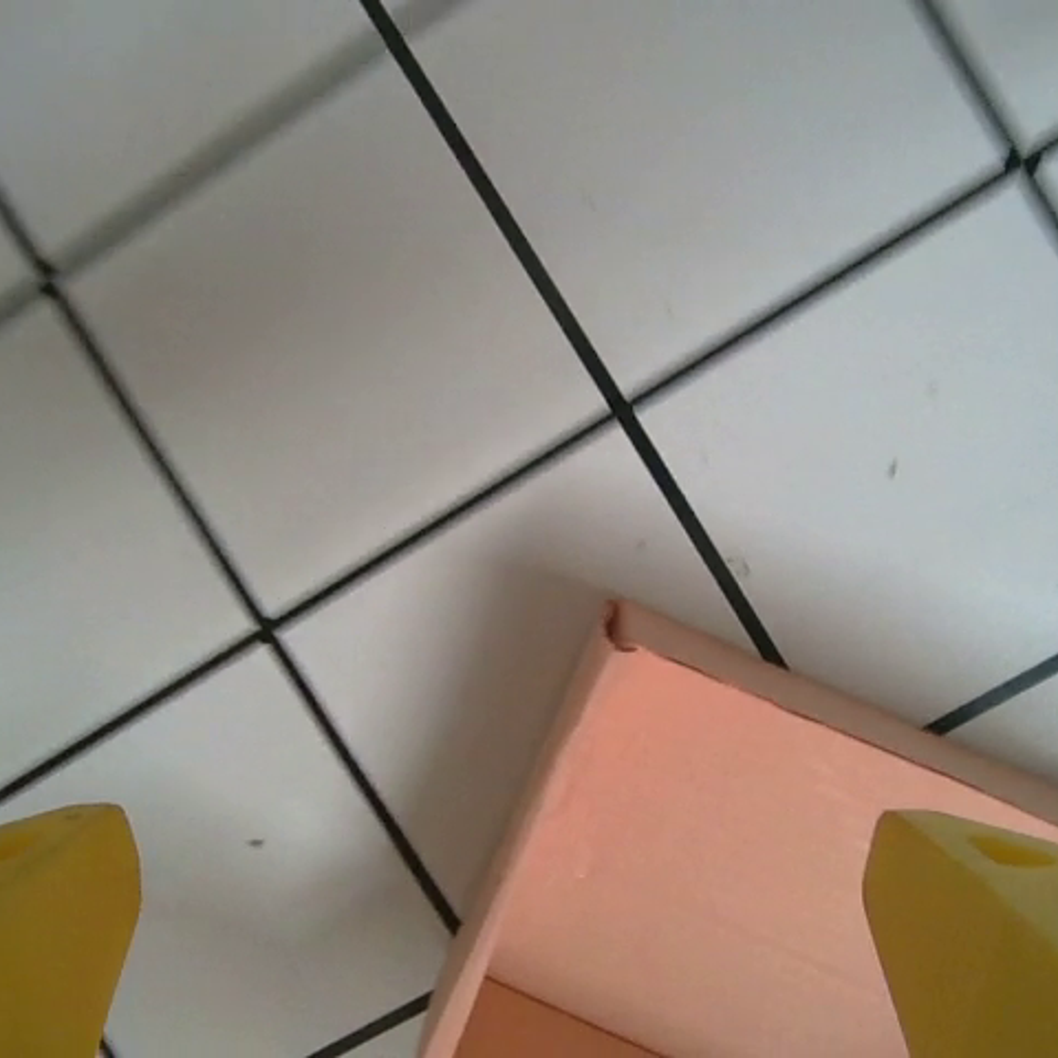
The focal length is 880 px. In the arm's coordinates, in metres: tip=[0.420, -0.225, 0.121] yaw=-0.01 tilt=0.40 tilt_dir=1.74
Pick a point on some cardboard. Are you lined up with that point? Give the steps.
Cardboard: pixel (671, 909)
Where the gripper would land: (531, 647)
Offset right in the image: about 0.035 m
Offset up in the image: about -0.064 m
Image right, in the arm's axes = (cos(yaw), sin(yaw)) = (cos(-0.01), sin(-0.01)) = (1.000, -0.010)
Image up, in the arm's axes = (-sin(yaw), cos(yaw)) = (0.010, 1.000)
Move = offset right * image right + offset up * image up = 0.035 * (1.000, -0.010) + (-0.064) * (0.010, 1.000) = (0.034, -0.064) m
Target = tip + move = (0.420, -0.225) + (0.034, -0.064) = (0.454, -0.289) m
Distance to move = sqrt(0.034^2 + (-0.064)^2) = 0.072 m
Lined up (within 0.02 m)? 0.072 >= 0.02, so no
